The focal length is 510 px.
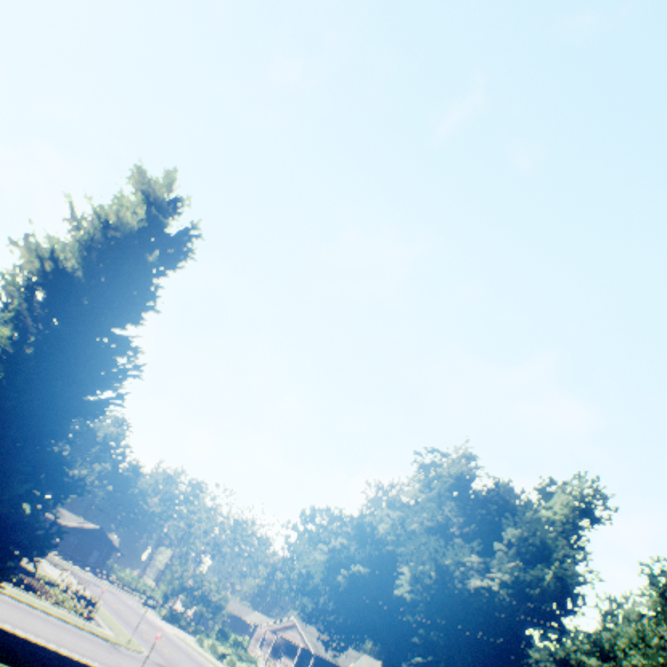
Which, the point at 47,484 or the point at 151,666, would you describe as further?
the point at 151,666

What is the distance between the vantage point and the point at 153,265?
16103 millimetres

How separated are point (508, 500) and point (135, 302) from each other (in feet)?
110

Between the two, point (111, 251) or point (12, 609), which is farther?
point (12, 609)

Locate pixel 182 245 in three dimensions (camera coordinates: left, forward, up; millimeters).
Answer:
(5399, 18259, 3015)

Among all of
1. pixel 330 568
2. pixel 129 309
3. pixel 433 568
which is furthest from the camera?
pixel 330 568

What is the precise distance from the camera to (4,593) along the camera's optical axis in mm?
23259

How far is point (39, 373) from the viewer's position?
49.7 ft

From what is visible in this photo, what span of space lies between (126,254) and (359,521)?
2790cm

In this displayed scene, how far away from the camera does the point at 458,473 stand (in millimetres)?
38434

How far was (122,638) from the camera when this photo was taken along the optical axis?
27789mm

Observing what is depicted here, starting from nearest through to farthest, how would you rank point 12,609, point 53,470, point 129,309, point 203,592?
point 53,470 < point 129,309 < point 12,609 < point 203,592

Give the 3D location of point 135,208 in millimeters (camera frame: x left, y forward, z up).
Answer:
(6903, 17922, 4230)

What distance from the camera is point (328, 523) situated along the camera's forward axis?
3927cm

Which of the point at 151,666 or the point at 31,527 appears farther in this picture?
the point at 151,666

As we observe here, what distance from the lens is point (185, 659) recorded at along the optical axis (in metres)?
33.5

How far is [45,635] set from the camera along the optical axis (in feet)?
63.3

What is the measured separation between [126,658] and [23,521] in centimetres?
1524

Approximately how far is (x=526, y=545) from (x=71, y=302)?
106 feet

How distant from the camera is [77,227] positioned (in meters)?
16.6

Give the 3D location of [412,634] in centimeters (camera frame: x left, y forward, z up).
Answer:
(-541, 3394, -2094)

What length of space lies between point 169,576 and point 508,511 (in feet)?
144

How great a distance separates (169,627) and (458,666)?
31930 mm
